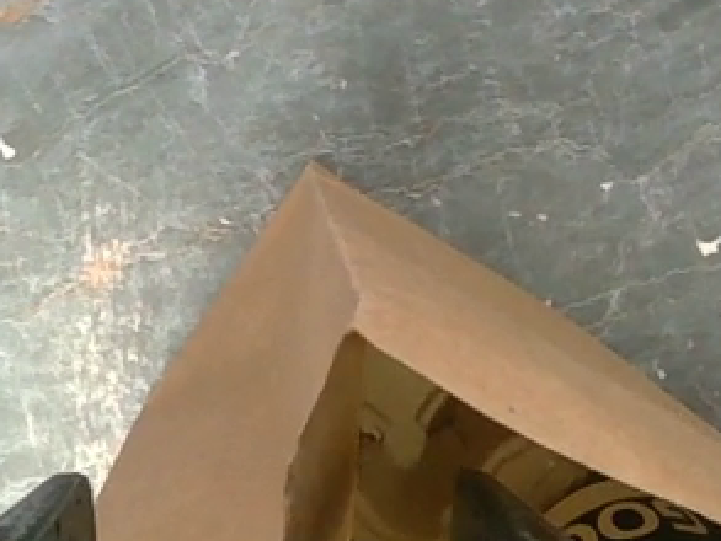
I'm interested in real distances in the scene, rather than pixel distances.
Let me check the distance from the spot at column 471, row 114 to the spot at column 522, row 261. 59 mm
whether the spot at column 532, row 65 is farther from the viewer than the spot at column 79, row 522
Return a boolean. true
Give the depth of the spot at column 547, row 293 relative to the camera. 416 mm
Taking 170 mm as the threshold, is the spot at column 709, row 306 beyond it from the camera? Return a boolean. true
Looking at this photo, what's the depth of the spot at column 18, row 379? 407 mm
For this image, determine the depth of the spot at column 522, row 261. 414 mm
please estimate depth for the spot at column 471, row 114 405 mm
